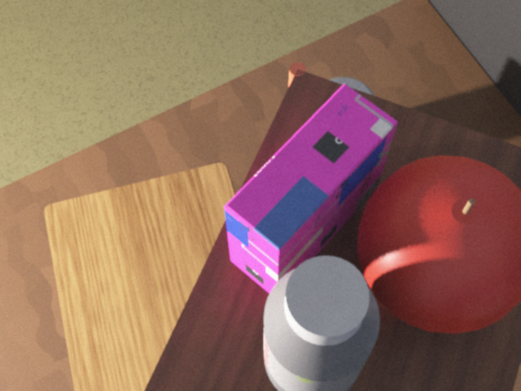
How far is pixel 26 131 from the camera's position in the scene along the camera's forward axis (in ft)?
6.278

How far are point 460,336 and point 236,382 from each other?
10.8cm

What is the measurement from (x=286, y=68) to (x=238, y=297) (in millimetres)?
626

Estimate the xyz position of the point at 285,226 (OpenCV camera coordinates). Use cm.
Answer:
(1.0, 1.3, 31.8)

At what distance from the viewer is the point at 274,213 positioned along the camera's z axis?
0.320m

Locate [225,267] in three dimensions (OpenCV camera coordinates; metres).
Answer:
(-0.017, 0.036, 0.383)

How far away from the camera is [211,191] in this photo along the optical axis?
89.5 cm

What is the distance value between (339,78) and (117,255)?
1.020 ft

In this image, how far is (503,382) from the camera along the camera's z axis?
1.178 ft

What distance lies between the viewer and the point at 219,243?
388 millimetres

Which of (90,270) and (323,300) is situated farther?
(90,270)

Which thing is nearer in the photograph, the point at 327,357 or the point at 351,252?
the point at 327,357

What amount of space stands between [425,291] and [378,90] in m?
0.661

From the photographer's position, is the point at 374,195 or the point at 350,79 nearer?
the point at 374,195

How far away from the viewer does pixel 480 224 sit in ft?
1.027

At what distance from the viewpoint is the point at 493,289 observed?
0.314 metres

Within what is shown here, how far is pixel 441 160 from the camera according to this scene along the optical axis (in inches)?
13.24
